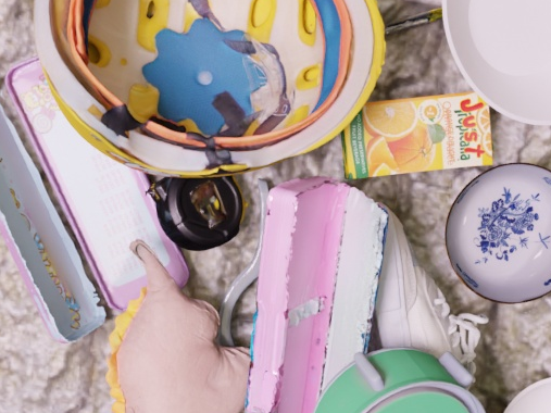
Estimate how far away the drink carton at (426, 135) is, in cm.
80.1
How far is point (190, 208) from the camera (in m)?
0.77
